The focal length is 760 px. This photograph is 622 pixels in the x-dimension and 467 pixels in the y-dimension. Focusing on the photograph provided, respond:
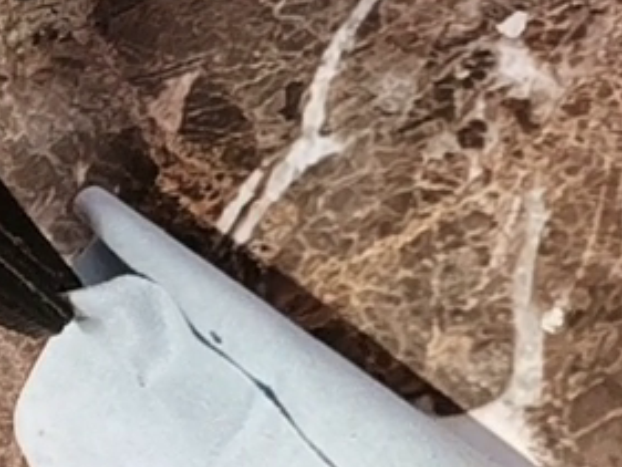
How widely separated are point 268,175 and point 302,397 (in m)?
0.045

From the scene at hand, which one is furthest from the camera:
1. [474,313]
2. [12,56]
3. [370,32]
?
[12,56]

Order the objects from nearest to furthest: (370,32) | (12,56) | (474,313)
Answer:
(474,313)
(370,32)
(12,56)

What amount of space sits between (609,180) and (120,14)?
0.130m

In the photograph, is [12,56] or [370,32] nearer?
[370,32]

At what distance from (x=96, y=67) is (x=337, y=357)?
4.06 inches

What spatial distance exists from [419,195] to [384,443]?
1.74 inches

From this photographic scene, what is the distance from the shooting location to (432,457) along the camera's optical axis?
0.119 m

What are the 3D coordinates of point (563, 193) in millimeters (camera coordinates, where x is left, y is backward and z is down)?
(-42, -122, -7)

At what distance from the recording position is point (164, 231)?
0.162 m

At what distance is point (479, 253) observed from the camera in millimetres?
127

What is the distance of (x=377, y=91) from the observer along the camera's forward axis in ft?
0.474

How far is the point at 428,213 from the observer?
0.133 m

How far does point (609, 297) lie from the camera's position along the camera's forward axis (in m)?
0.114

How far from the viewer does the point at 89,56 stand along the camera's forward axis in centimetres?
19.0

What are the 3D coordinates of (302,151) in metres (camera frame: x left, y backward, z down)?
(0.002, -0.150, -0.016)

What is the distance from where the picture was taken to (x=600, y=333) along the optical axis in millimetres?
114

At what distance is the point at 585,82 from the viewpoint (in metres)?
0.125

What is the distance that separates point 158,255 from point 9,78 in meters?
0.091

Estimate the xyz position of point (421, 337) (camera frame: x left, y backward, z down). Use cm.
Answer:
(-1.9, -12.8, 1.8)

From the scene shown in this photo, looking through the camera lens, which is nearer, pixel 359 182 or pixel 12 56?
pixel 359 182

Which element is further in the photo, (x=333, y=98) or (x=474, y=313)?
(x=333, y=98)

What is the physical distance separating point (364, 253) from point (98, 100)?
0.086 metres
